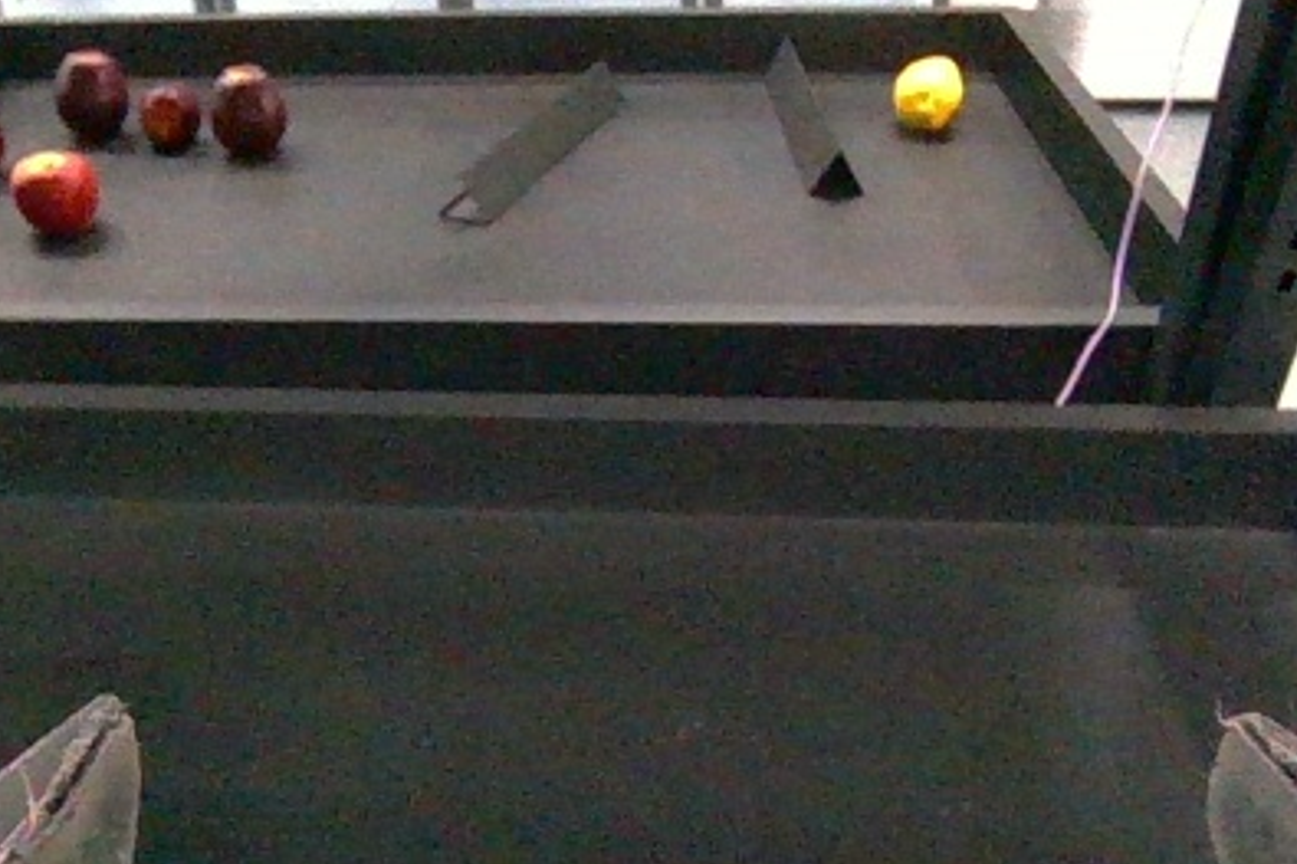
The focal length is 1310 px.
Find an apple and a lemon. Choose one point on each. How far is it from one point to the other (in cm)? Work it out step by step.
Apple: at (50, 182), depth ≈ 113.8 cm
Lemon: at (934, 87), depth ≈ 130.1 cm
Offset across the image ≈ 82.7 cm
Depth offset = 130.1 − 113.8 = 16.3 cm
Distance = √(offset across the image² + depth offset²) = √(82.7² + 16.3²) = 84.3 cm
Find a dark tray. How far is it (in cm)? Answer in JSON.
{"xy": [625, 760], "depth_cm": 64.7}
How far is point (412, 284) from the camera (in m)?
1.063
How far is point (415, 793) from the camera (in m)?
0.631
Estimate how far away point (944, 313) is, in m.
0.862
